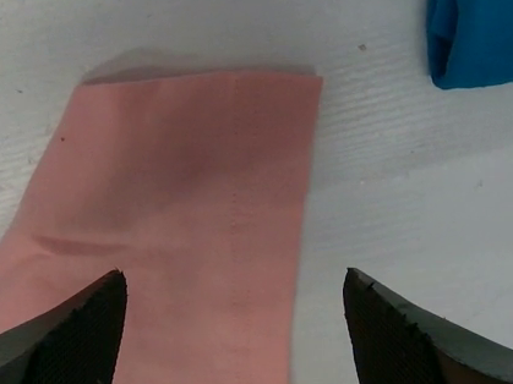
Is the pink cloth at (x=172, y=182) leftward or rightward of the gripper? Left
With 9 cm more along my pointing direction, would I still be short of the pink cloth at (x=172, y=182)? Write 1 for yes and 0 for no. 0
